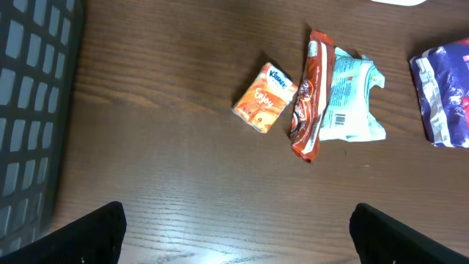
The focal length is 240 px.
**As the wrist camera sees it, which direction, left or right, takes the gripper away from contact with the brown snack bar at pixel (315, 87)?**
left

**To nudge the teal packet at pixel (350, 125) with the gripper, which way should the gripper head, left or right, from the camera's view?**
right

